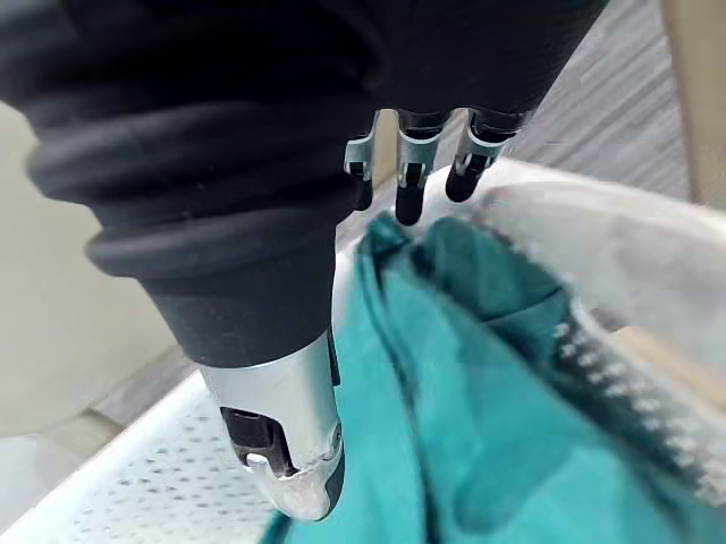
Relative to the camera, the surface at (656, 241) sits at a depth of 10 centimeters.
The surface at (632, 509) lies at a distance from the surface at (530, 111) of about 14 centimeters.
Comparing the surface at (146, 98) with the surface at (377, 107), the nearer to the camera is the surface at (146, 98).
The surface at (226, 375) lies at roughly 6 centimeters from the camera.
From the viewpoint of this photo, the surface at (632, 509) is 12 centimeters away.
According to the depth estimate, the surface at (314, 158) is 5 centimeters from the camera.
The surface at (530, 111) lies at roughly 11 centimeters from the camera.
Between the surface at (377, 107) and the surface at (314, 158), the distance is 2 centimeters.
